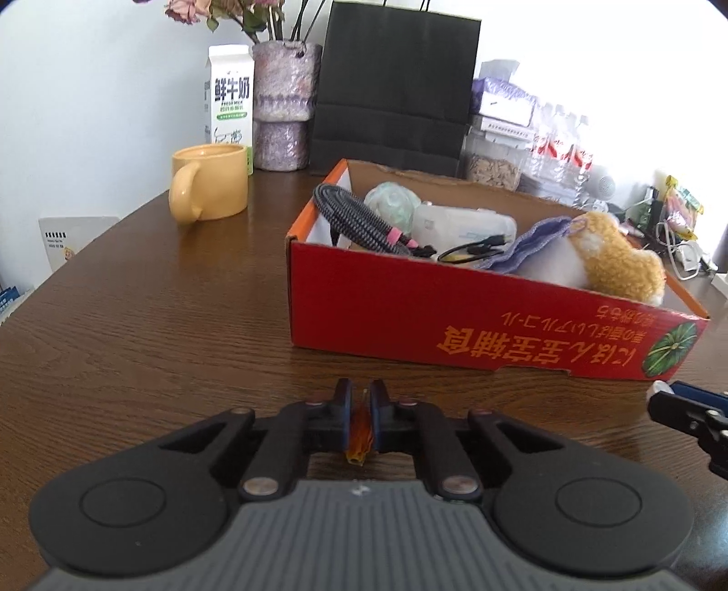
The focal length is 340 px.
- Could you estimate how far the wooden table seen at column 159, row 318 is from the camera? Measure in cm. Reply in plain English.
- The estimated depth of the wooden table seen at column 159, row 318 from the camera is 21.3 centimeters.
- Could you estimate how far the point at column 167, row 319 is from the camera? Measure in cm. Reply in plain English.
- The estimated depth of the point at column 167, row 319 from the camera is 21.3 centimeters.
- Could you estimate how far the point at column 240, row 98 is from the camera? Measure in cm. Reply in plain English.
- The estimated depth of the point at column 240, row 98 from the camera is 44.9 centimeters.
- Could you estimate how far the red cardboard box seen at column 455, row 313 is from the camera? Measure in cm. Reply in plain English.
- The estimated depth of the red cardboard box seen at column 455, row 313 from the camera is 17.8 centimeters.
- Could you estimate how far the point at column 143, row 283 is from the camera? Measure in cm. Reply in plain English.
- The estimated depth of the point at column 143, row 283 from the camera is 24.5 centimeters.
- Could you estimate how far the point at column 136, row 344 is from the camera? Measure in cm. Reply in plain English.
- The estimated depth of the point at column 136, row 344 from the camera is 18.9 centimeters.
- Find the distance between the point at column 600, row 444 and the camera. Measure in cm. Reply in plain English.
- The photo places the point at column 600, row 444 at a depth of 15.9 centimeters.
